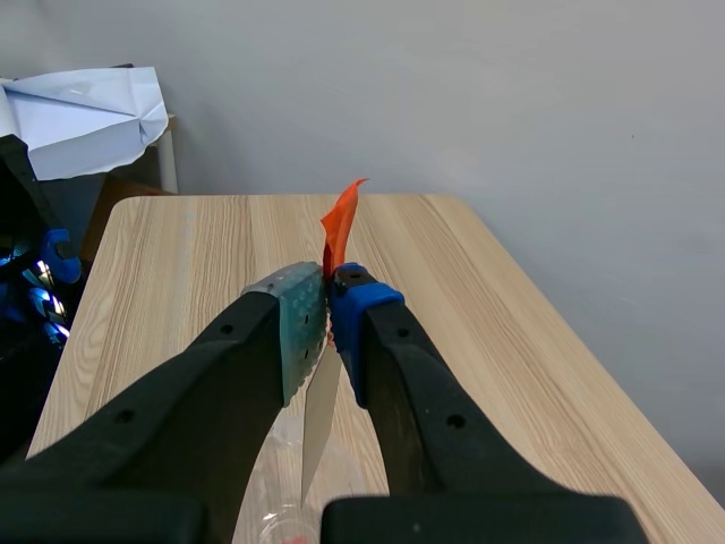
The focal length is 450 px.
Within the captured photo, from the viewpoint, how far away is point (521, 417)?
46.0cm

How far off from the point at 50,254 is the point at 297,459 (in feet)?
0.838

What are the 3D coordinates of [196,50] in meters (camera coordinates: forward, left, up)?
(0.843, 0.333, 0.421)

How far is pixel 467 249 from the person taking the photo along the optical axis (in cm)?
69.5

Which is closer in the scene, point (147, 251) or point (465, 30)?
point (147, 251)

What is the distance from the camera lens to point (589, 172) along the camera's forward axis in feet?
2.373

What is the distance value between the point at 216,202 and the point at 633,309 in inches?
30.60

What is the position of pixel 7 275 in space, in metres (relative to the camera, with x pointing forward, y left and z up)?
(0.920, 0.762, -0.014)

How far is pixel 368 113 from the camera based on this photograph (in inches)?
31.51

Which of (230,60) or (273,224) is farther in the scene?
(230,60)

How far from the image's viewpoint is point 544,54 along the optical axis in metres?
0.657

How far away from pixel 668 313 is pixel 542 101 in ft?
1.514

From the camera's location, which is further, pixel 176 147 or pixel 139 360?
pixel 176 147

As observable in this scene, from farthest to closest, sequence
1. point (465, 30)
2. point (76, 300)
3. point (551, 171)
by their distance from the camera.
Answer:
point (76, 300) → point (551, 171) → point (465, 30)

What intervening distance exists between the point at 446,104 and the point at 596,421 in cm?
53.2

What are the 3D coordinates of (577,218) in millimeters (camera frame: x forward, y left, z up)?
(771, -363, 90)

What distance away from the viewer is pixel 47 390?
1.098 meters

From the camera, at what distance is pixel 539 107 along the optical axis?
69.7 centimetres

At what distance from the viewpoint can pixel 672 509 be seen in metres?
0.399

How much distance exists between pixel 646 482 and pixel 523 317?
22.6 centimetres

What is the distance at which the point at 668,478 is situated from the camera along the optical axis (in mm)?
423

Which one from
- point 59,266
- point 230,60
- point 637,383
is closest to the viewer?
point 59,266

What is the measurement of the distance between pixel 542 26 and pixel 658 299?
52.0 centimetres
